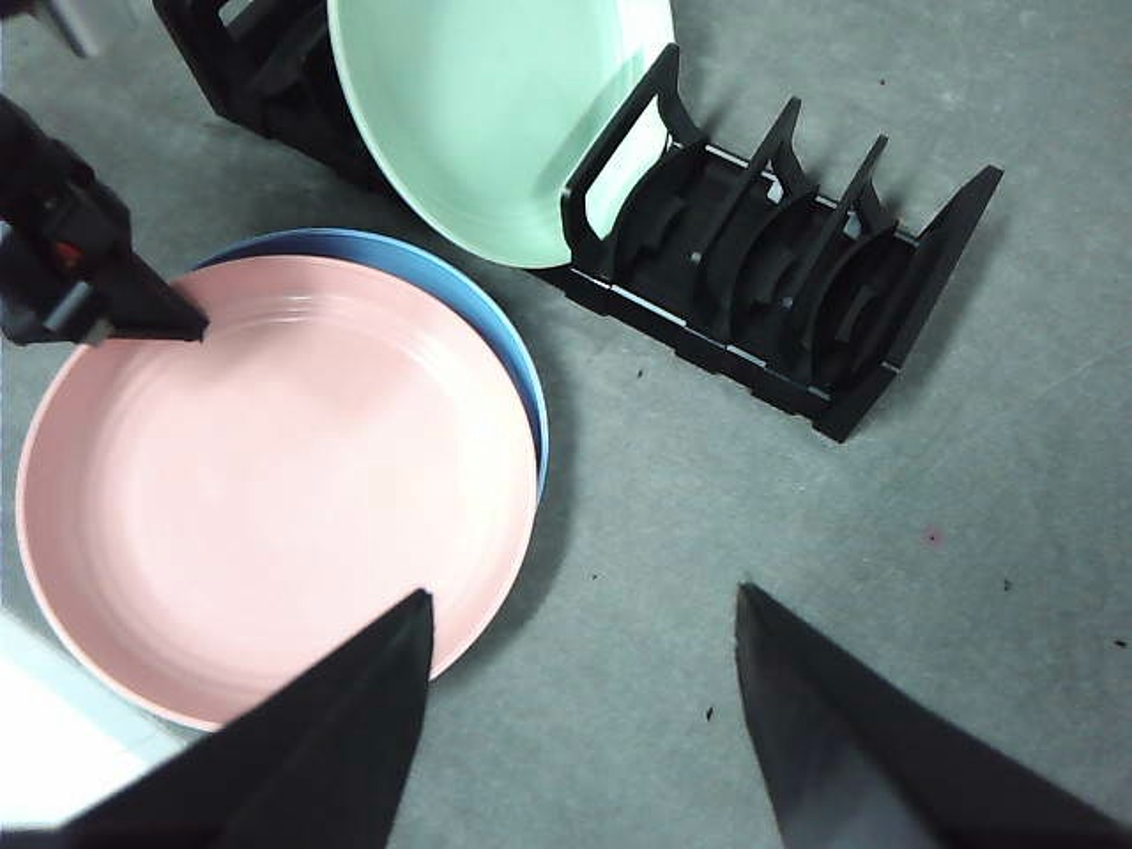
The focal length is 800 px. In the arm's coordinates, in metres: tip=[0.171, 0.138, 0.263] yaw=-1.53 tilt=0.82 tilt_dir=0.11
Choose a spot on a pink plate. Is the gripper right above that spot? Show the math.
Pink plate: pixel (237, 496)
Where the gripper would land: (618, 736)
Offset right in the image ~ -0.174 m
Offset up in the image ~ 0.101 m
Image right, in the arm's axes = (cos(yaw), sin(yaw)) = (cos(-1.53), sin(-1.53)) = (0.041, -0.999)
Image up, in the arm's axes = (-sin(yaw), cos(yaw)) = (0.999, 0.041)
Move = offset right * image right + offset up * image up = -0.174 * (0.041, -0.999) + 0.101 * (0.999, 0.041) = (0.094, 0.178) m
New position = tip + move = (0.171, 0.138) + (0.094, 0.178) = (0.265, 0.316) m
Distance to move = sqrt(0.094**2 + 0.178**2) = 0.201 m
Lined up (within 0.02 m)? 0.201 >= 0.02, so no
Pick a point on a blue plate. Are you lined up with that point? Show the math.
Blue plate: pixel (386, 255)
Where the gripper would land: (618, 736)
Offset right in the image ~ -0.110 m
Offset up in the image ~ 0.218 m
Image right, in the arm's axes = (cos(yaw), sin(yaw)) = (cos(-1.53), sin(-1.53)) = (0.041, -0.999)
Image up, in the arm's axes = (-sin(yaw), cos(yaw)) = (0.999, 0.041)
Move = offset right * image right + offset up * image up = -0.110 * (0.041, -0.999) + 0.218 * (0.999, 0.041) = (0.213, 0.119) m
New position = tip + move = (0.171, 0.138) + (0.213, 0.119) = (0.384, 0.257) m
Distance to move = sqrt(0.213**2 + 0.119**2) = 0.244 m
Lined up (within 0.02 m)? 0.244 >= 0.02, so no
